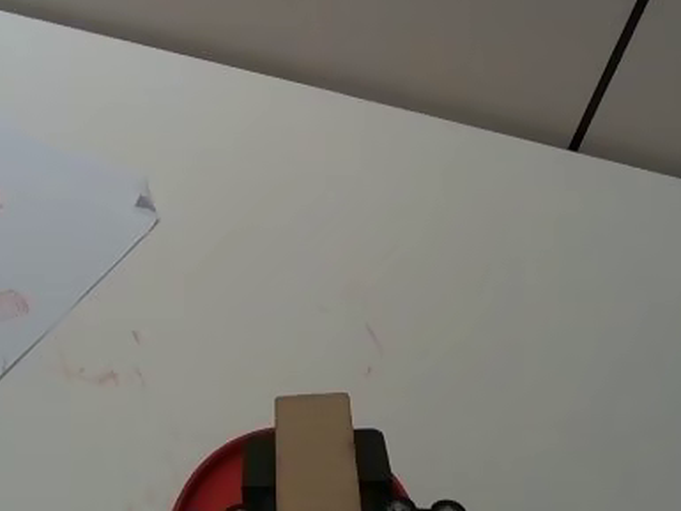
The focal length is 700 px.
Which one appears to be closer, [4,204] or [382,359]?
[382,359]

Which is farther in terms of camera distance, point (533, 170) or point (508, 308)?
point (533, 170)

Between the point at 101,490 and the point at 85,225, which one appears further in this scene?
the point at 85,225

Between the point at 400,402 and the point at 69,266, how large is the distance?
12.2cm

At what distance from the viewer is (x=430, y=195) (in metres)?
0.280

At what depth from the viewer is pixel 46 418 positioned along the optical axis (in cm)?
19.8

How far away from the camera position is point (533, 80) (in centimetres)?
30.8

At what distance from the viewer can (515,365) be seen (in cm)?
23.1

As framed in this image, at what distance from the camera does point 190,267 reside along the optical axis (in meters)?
0.242

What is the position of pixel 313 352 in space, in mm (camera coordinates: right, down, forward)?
(-9, 32, 225)

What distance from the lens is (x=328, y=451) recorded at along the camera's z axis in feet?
0.506

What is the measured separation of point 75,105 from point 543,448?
0.233 m

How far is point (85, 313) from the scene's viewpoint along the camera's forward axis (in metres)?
0.224

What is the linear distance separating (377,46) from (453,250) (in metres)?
0.111

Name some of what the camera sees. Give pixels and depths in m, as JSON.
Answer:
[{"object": "stamp", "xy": [319, 494], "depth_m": 0.148}]

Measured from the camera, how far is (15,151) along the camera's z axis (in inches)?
10.69

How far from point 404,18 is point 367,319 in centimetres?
14.3

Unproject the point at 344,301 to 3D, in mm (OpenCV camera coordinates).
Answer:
(1, 16, 240)
